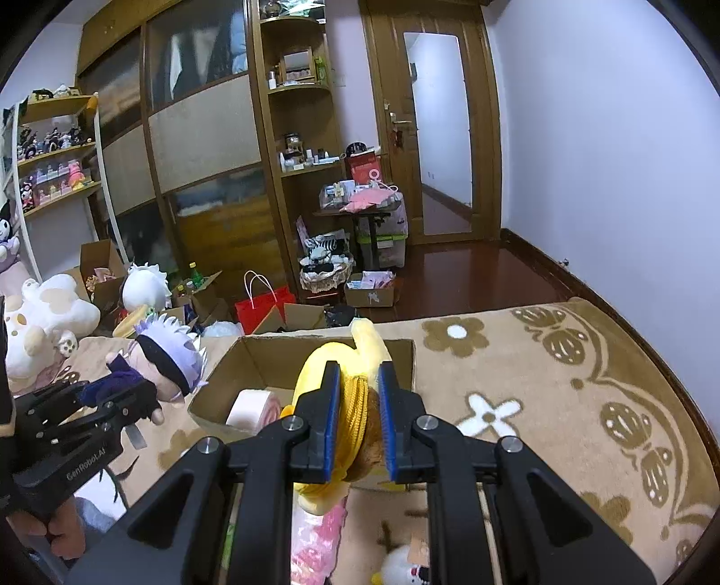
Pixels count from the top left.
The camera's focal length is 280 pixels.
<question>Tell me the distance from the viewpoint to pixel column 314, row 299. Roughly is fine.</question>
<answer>54 in</answer>
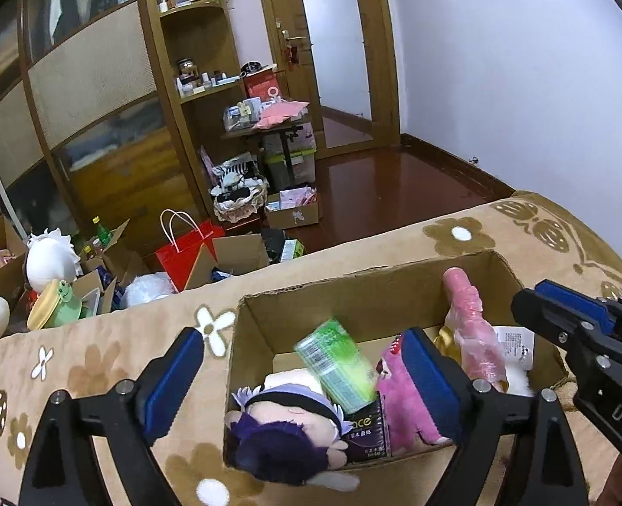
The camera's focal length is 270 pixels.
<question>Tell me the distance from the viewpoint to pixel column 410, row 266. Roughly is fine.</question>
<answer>8 in</answer>
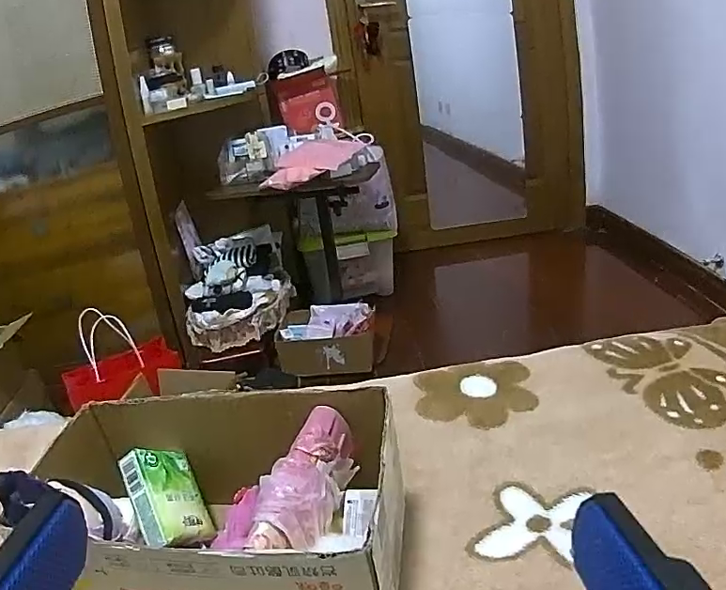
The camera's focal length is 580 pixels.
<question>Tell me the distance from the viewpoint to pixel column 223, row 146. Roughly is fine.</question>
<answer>57 in</answer>
